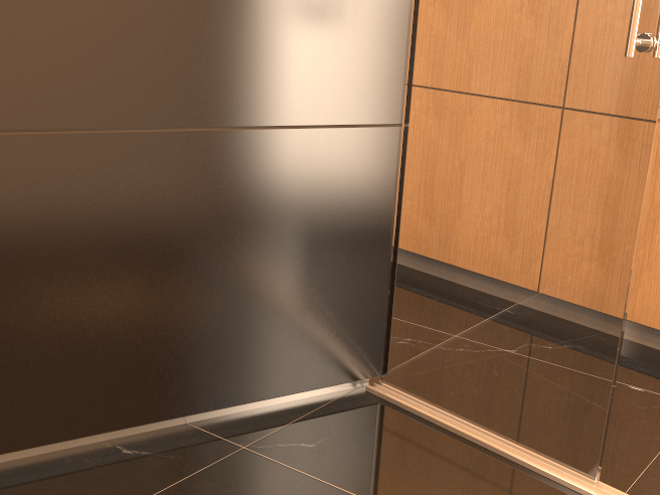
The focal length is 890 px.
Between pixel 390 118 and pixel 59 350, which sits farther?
pixel 390 118

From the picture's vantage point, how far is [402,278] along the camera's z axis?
2.98m

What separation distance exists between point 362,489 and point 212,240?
0.84m

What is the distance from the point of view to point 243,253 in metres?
2.70

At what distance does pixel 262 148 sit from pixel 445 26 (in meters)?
0.66

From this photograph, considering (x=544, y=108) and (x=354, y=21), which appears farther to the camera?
(x=354, y=21)

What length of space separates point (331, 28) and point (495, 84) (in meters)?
0.51

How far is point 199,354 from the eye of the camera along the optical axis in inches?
107

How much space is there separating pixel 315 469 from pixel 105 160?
1048 millimetres

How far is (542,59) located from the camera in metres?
2.47

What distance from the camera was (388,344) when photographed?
3.07 m

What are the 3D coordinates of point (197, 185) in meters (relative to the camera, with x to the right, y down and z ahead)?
(-0.38, -0.17, 2.57)

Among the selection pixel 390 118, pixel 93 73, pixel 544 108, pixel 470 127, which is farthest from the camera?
pixel 390 118

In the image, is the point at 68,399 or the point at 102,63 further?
the point at 68,399

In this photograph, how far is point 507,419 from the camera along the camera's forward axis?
2727 mm

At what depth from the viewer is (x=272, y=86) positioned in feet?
8.58

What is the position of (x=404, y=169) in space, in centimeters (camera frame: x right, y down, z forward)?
(24, -25, 291)

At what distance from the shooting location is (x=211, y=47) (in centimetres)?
249

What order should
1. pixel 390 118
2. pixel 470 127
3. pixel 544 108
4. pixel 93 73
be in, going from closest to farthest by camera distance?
1. pixel 93 73
2. pixel 544 108
3. pixel 470 127
4. pixel 390 118

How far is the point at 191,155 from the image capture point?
2534 mm

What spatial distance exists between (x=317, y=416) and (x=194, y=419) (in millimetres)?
398

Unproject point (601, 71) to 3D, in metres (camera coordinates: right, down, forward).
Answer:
(0.71, -0.46, 2.35)

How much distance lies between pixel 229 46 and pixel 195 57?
11 cm
